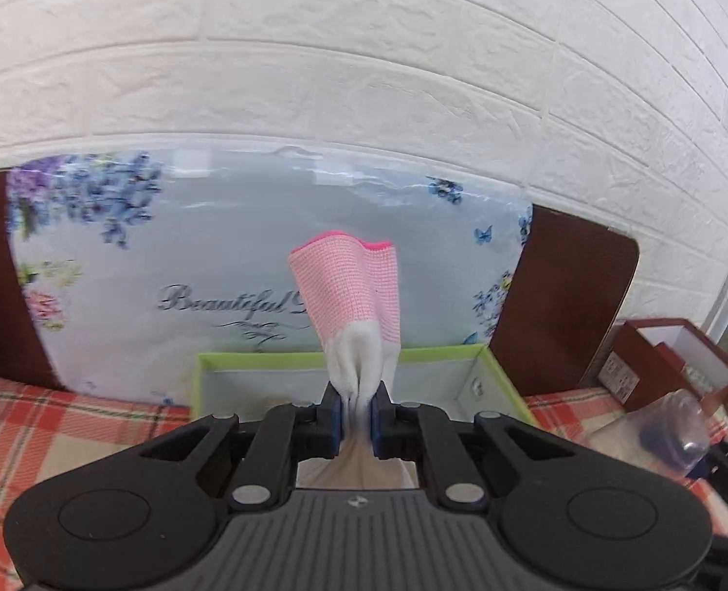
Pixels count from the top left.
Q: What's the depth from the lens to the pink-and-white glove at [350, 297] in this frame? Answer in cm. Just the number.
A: 13.5
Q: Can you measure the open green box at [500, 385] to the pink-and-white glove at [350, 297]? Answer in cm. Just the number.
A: 25.7
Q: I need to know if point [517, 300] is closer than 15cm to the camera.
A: Nope.
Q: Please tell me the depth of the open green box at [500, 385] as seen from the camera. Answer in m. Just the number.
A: 0.331
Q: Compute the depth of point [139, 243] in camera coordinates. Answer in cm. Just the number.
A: 24.8
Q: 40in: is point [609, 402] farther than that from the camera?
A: Nope.
